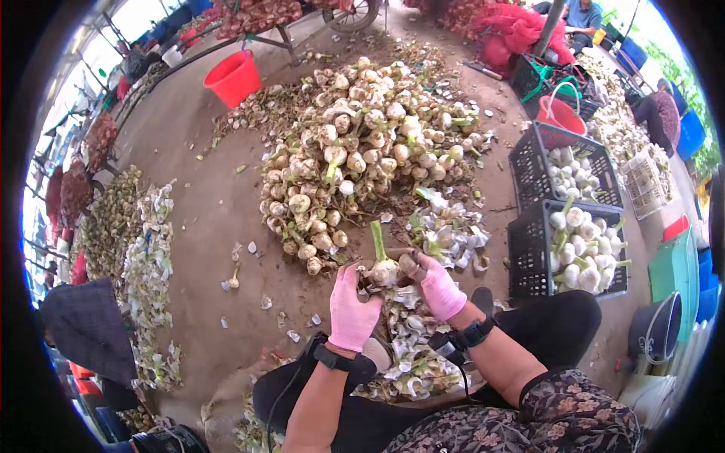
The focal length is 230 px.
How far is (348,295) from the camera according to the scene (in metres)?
0.315

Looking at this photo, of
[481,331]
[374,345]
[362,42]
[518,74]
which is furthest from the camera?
[362,42]

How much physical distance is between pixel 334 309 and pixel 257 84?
1253 millimetres

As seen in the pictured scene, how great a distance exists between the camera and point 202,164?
91.7cm

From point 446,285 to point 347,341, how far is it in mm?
162

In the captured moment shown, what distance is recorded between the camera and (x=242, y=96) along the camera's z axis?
0.923 m

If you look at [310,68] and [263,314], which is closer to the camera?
[263,314]

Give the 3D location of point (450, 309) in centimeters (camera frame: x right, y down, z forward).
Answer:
(10.9, 12.6, 31.2)

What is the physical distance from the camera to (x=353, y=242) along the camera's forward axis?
29.64 inches

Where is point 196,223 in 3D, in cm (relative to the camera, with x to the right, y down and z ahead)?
(-78.9, -0.1, 79.9)

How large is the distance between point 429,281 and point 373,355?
35.7cm

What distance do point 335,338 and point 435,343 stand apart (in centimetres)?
15.4

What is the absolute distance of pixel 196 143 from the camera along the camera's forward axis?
3.131 feet

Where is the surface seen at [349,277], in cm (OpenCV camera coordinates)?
(-3.8, 7.8, 32.8)

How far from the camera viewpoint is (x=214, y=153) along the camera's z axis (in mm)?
930

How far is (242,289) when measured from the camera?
720 millimetres

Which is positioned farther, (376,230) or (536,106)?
(536,106)

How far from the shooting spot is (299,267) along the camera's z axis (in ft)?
2.404

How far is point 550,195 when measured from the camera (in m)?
0.515

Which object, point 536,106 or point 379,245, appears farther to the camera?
point 536,106

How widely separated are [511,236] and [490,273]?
0.148 m

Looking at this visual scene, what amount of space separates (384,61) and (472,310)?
4.057 ft

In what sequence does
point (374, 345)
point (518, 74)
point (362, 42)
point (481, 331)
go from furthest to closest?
point (362, 42) > point (518, 74) > point (374, 345) > point (481, 331)
